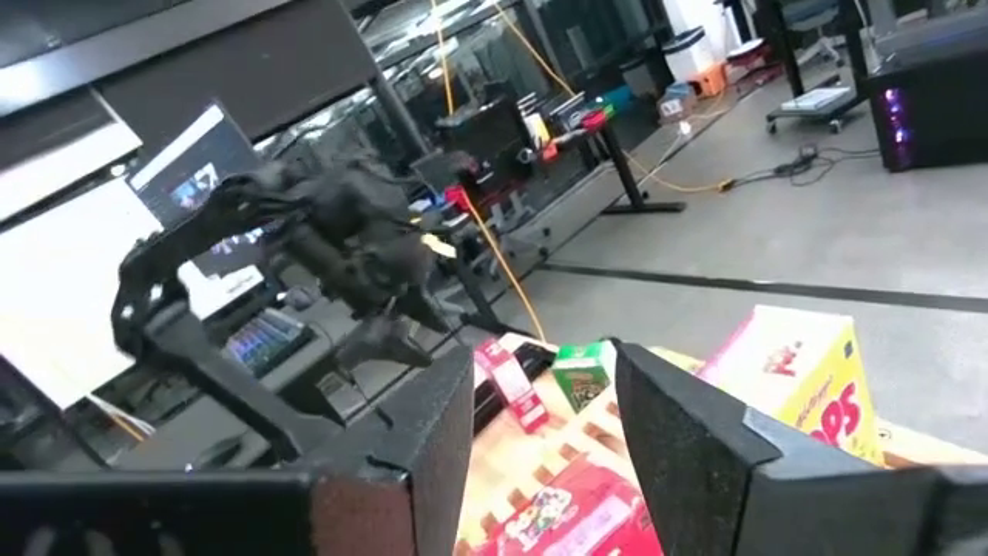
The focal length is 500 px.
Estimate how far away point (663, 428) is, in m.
0.081
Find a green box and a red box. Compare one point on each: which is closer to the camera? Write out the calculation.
Green box: pixel (584, 362), depth ~ 58.6 cm
Red box: pixel (496, 362), depth ~ 68.6 cm
Depths: 58.6 < 68.6
Closer: green box
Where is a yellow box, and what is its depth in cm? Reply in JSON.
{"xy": [788, 368], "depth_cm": 20.5}
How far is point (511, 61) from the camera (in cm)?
425.9
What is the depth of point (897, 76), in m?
2.296
